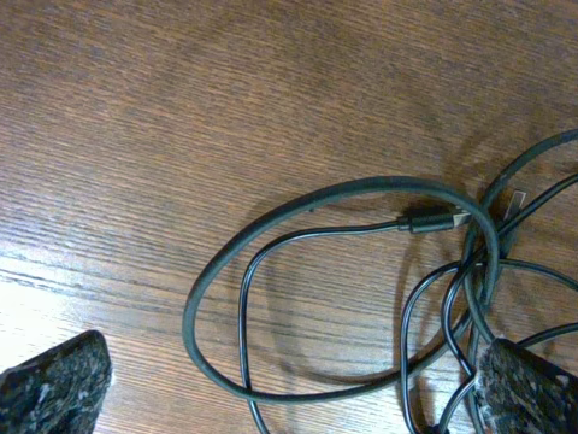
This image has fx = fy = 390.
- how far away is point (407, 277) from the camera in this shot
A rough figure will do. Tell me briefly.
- About 17 centimeters from the camera.
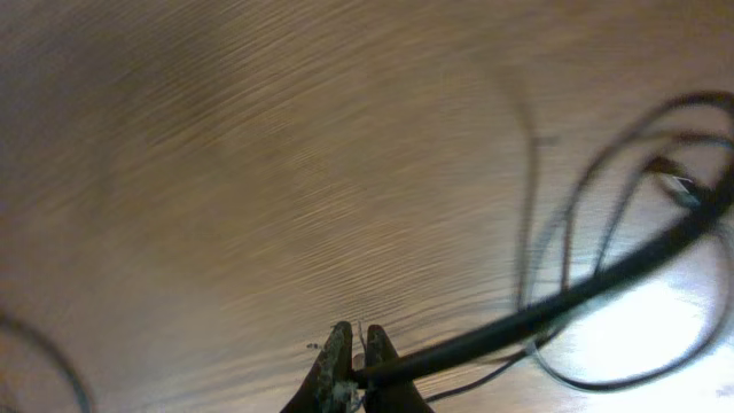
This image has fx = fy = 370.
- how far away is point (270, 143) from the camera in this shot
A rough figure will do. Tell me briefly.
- About 22 centimeters from the camera.
